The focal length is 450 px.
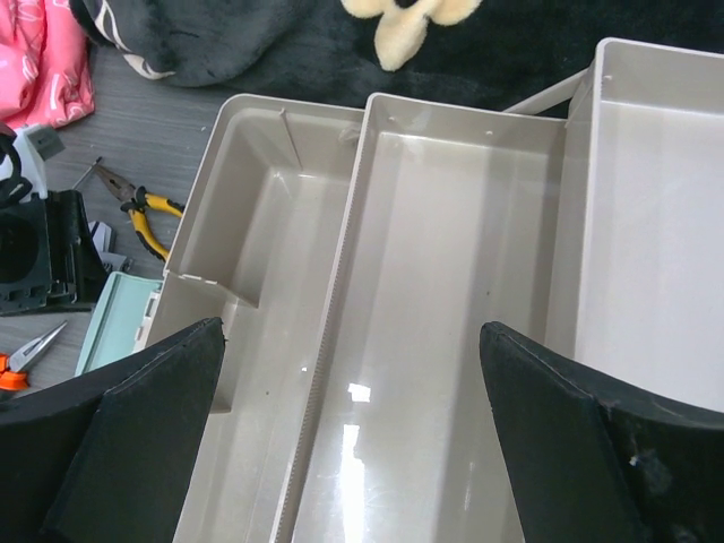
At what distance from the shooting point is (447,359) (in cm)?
28.7

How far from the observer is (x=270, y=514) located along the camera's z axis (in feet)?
1.27

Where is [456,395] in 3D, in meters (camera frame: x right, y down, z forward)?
(0.064, 0.075, 0.281)

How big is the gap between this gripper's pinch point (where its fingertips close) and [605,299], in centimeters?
15.0

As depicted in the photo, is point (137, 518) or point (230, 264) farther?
point (230, 264)

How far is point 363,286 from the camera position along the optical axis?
303 mm

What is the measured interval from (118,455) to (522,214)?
28.6 centimetres

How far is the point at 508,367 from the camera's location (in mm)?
122

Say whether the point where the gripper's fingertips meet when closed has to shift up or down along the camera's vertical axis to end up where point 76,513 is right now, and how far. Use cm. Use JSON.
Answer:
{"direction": "down", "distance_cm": 2.2}

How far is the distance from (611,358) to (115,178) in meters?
0.49

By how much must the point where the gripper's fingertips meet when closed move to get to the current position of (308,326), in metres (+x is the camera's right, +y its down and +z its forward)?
(-0.043, 0.029, 0.276)

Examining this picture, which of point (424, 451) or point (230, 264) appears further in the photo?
point (230, 264)

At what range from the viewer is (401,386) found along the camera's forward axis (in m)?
0.28

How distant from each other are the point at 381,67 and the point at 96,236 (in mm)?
337

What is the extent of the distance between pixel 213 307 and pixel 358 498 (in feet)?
0.71

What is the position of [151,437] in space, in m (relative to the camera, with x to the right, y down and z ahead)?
(-0.046, 0.036, 0.099)

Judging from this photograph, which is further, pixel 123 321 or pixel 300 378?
pixel 300 378

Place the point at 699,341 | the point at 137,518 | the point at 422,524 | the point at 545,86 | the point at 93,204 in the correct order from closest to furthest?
the point at 137,518
the point at 699,341
the point at 422,524
the point at 545,86
the point at 93,204

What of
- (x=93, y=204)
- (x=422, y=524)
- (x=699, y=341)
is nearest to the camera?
(x=699, y=341)

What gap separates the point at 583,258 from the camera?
0.19m

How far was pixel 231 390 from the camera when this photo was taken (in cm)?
41.7

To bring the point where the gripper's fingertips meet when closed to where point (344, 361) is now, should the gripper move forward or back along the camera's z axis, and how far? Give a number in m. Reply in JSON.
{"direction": "forward", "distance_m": 0.142}

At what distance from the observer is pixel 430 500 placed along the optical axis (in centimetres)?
26.7

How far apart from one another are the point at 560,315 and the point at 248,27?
0.32 m

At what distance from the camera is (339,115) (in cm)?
36.8

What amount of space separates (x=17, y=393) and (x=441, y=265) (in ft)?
1.42

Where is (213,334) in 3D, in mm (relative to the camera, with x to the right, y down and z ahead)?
(-46, 18, 142)
